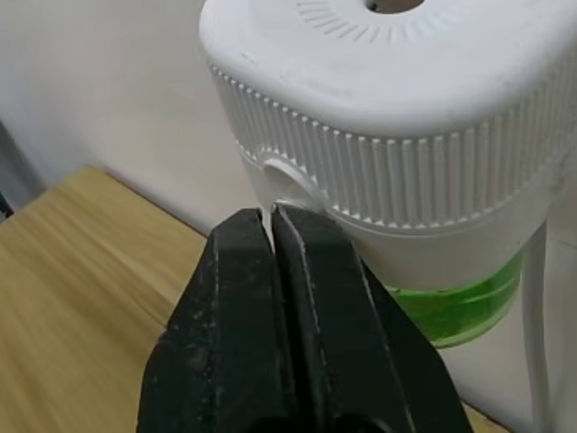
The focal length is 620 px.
Tell me how far into the scene the point at (356,161) sits, measured from the camera. Answer in inches.
Answer: About 3.2 inches from the camera.
Depth of the point at (313,54) from the viewer in inches?
Answer: It's about 3.3 inches away.
How far back from the lens is the point at (199,291) in inches?
Answer: Looks like 2.9 inches.
Can you tell if the point at (37,301) is more than 7.7 inches away from the camera? Return a boolean.
Answer: true
How far away does the point at (479,271) sit from the point where this was shot in inches?
Answer: It's roughly 3.9 inches from the lens.
What's the range from the camera to the point at (288,182) in inches?
Answer: I'd say 3.7 inches.
